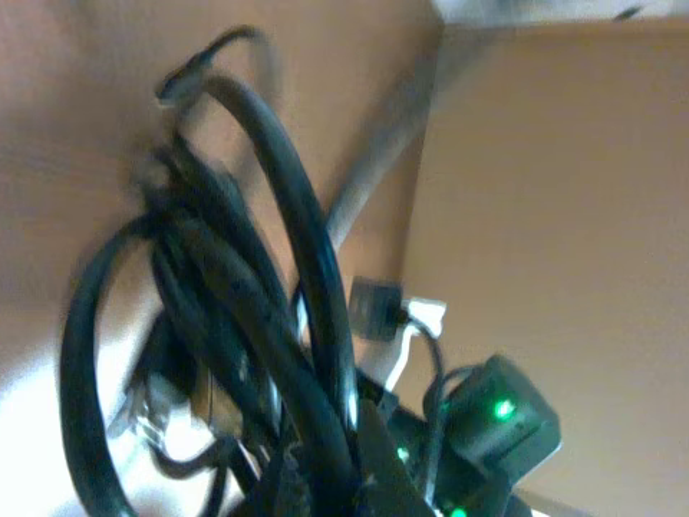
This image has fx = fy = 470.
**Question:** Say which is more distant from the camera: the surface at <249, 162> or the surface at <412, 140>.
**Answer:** the surface at <412, 140>

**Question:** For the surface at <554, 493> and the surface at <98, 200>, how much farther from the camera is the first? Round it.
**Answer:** 0.47 metres

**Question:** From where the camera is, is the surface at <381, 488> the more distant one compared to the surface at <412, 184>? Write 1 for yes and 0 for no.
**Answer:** 0

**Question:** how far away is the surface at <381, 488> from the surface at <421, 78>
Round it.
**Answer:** 0.83 metres

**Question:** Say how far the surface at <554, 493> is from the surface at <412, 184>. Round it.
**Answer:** 0.58 metres

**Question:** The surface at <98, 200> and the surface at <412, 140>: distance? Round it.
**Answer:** 0.63 metres

